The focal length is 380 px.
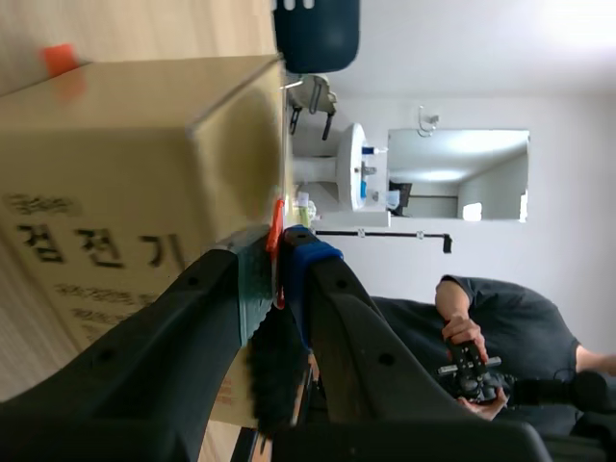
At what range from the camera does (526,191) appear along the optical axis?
257.6 cm

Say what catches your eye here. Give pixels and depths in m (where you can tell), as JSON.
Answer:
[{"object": "orange-red handle", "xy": [276, 242], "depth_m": 0.111}, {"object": "cardboard box", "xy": [126, 173], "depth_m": 0.124}, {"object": "controller", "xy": [481, 366]}]

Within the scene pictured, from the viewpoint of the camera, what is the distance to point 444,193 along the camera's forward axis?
291.9 centimetres

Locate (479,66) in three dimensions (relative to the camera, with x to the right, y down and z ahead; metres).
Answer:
(1.008, -0.986, 2.270)

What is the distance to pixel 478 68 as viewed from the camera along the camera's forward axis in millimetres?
2282

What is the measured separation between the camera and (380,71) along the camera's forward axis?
7.976 feet

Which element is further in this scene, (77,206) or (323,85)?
(323,85)

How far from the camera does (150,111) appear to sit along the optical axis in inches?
4.91

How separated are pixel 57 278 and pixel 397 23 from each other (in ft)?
7.093

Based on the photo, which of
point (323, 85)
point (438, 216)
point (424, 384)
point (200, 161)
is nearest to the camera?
point (424, 384)

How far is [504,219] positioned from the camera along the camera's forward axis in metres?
2.622

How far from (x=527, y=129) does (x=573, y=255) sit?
0.914 meters

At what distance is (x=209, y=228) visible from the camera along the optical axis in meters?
0.130

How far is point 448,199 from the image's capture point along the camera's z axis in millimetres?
2929

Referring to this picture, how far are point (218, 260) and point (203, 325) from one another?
0.061ft

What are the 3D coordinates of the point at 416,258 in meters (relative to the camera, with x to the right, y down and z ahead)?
(0.740, 0.215, 2.731)

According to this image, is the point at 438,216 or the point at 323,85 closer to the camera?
the point at 323,85

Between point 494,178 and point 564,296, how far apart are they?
3.147 ft
